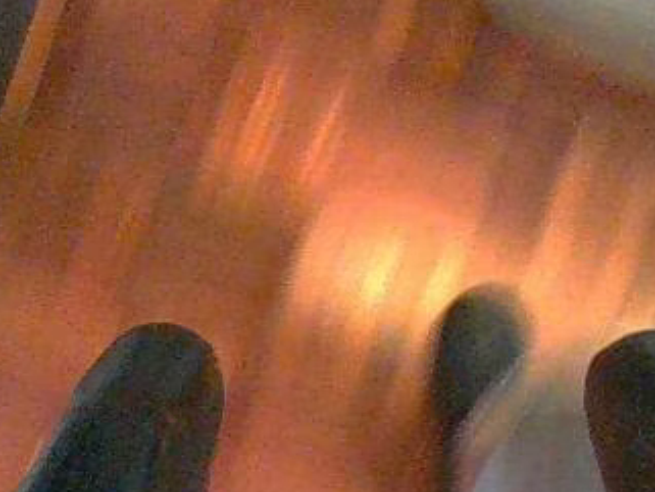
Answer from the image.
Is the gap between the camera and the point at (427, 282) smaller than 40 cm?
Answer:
No
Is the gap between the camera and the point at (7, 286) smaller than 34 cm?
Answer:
No
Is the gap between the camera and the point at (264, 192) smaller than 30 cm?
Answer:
No
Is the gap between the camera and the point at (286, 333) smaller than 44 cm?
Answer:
No
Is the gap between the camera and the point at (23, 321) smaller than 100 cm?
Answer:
Yes
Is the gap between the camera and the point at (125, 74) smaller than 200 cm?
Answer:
Yes
